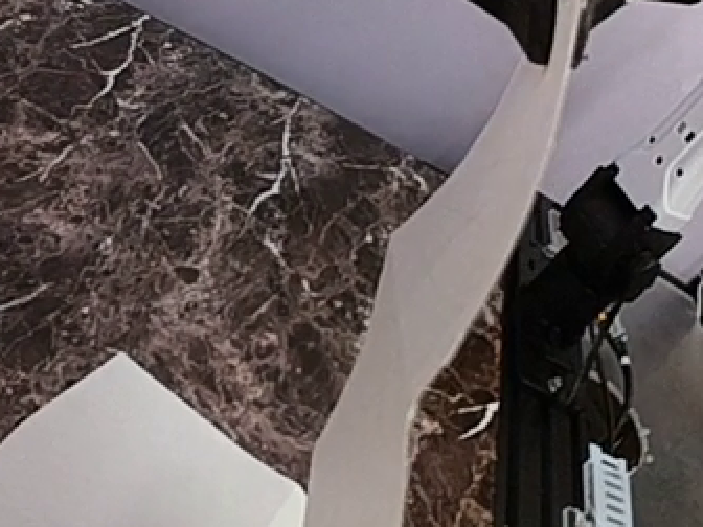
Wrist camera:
1. Report the depth difference of the spot at pixel 187,205 with respect to the spot at pixel 53,517. [cm]
roughly 19.5 cm
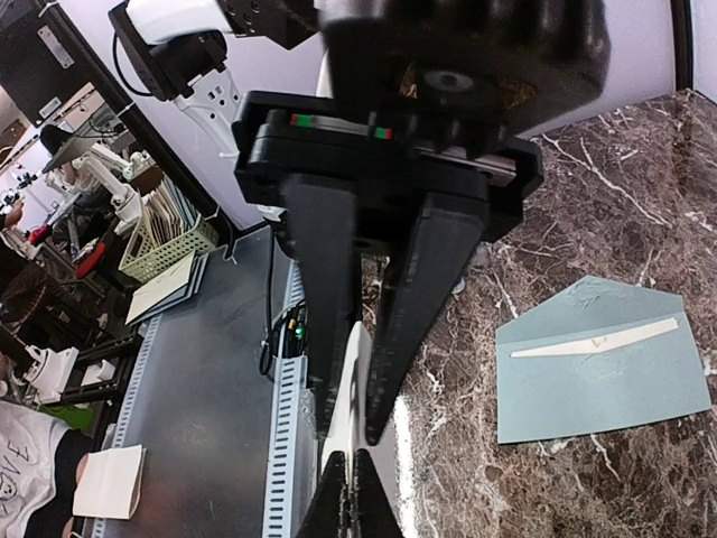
2. Report the depth difference of the spot at pixel 191,455 with respect to the spot at pixel 327,165. [cm]
roughly 37.1 cm
